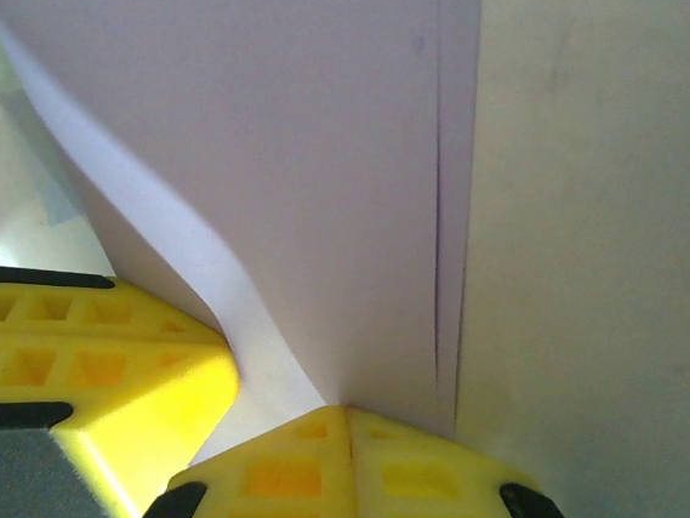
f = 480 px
1. Compare the depth of the point at <523, 415> and the point at <154, 313>. Which is farther?
the point at <154, 313>
2. What's the range from the camera to the paper at <303, 149>, in m?
0.067 m
3. Using depth, how far is the paper at <303, 149> from the point at <154, 313>, in m?
0.070 m
